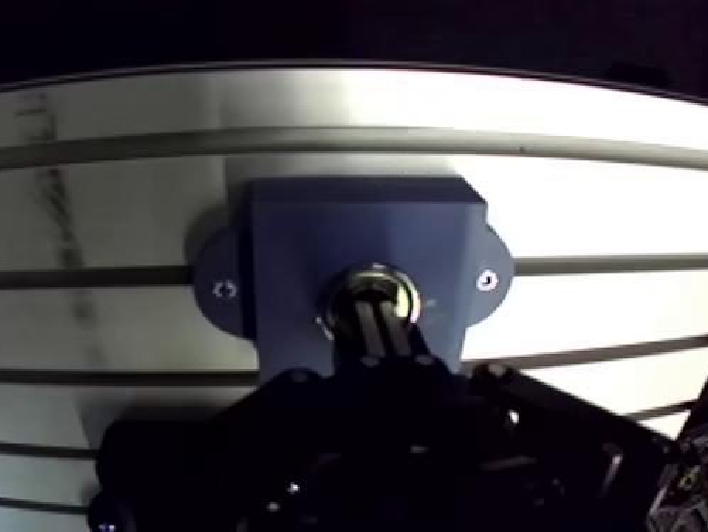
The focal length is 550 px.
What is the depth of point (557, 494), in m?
0.079
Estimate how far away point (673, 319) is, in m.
0.217
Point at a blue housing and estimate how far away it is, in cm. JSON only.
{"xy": [301, 241], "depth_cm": 16.6}
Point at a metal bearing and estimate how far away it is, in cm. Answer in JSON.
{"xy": [358, 283], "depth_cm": 17.0}
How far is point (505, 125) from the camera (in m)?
0.173
